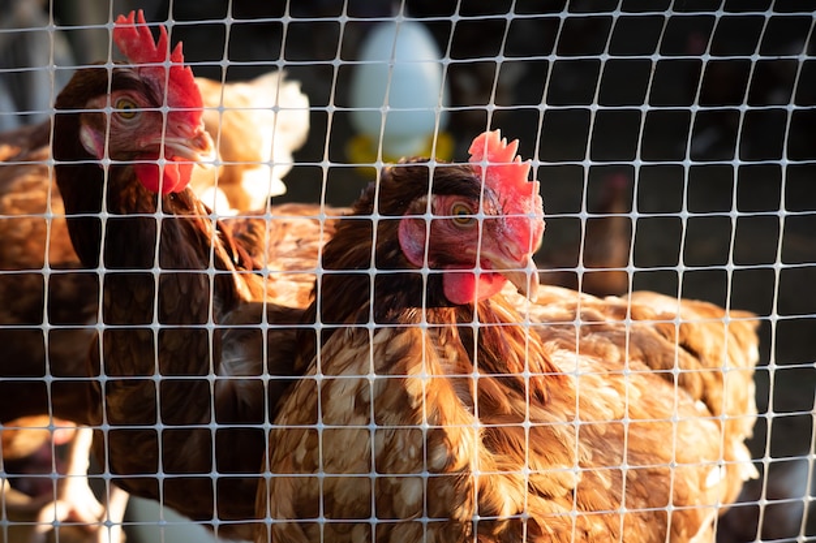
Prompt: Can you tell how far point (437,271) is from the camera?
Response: approx. 24in

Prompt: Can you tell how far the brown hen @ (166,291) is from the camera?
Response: approx. 28in

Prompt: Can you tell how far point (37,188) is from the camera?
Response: approx. 33in

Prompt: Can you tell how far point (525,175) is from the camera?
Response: approx. 24in

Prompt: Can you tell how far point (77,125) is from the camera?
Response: approx. 27in

